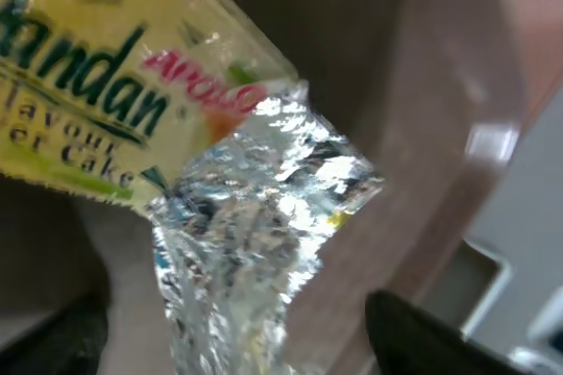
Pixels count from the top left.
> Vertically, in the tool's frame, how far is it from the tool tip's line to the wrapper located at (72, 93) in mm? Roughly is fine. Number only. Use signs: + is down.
-60
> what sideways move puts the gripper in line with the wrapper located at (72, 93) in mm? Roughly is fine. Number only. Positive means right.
-31
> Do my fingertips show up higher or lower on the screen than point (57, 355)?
higher
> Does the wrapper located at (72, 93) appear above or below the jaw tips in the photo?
above
